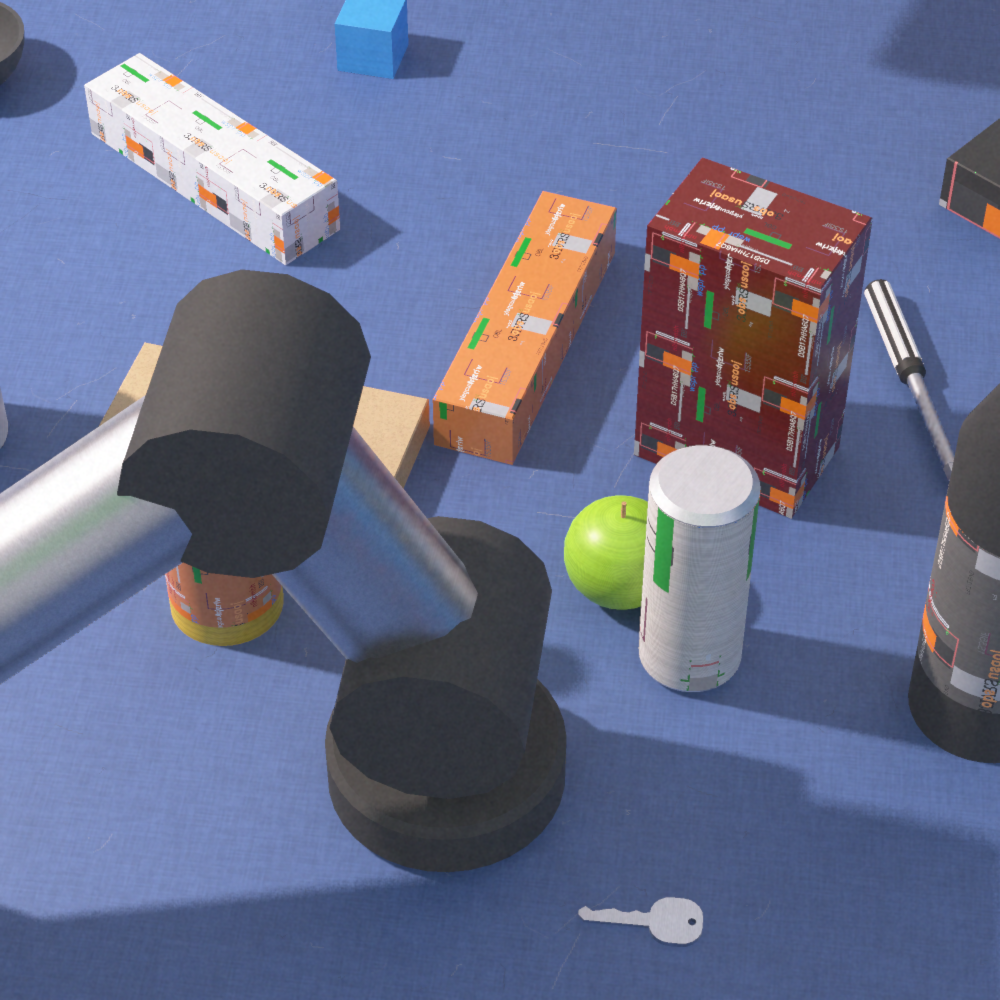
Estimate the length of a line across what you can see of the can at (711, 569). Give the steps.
Real span ~ 5.2 cm
Opposite edges: (644, 562), (750, 574)
Span in the image = sqrt((750 - 644)**2 + (574 - 562)**2) = 107 px
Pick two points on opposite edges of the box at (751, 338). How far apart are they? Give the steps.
Real span ~ 11.5 cm
Opposite edges: (641, 322), (852, 353)
Span in the image = sqrt((852 - 641)**2 + (353 - 322)**2) = 213 px
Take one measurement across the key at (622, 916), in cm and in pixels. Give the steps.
Real span ~ 5.9 cm
Opposite edges: (578, 913), (702, 924)
Span in the image = sqrt((702 - 578)**2 + (924 - 913)**2) = 124 px
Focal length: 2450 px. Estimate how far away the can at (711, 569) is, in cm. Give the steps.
Distance = focal length * real span / span in the image = 2450 * 5.2 / 107 = 119.1 cm
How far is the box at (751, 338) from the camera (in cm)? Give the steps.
Distance = focal length * real span / span in the image = 2450 * 11.5 / 213 = 132.3 cm
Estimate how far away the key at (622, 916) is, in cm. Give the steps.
Distance = focal length * real span / span in the image = 2450 * 5.9 / 124 = 116.6 cm
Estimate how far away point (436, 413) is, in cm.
135.0
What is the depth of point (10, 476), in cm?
135.5
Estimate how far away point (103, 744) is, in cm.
122.9
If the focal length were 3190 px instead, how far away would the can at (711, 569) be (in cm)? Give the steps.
Distance = focal length * real span / span in the image = 3190 * 5.2 / 107 = 155.0 cm
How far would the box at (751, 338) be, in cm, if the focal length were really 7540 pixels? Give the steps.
Distance = focal length * real span / span in the image = 7540 * 11.5 / 213 = 407.1 cm
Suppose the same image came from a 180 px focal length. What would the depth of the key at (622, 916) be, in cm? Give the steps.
Distance = focal length * real span / span in the image = 180 * 5.9 / 124 = 8.6 cm
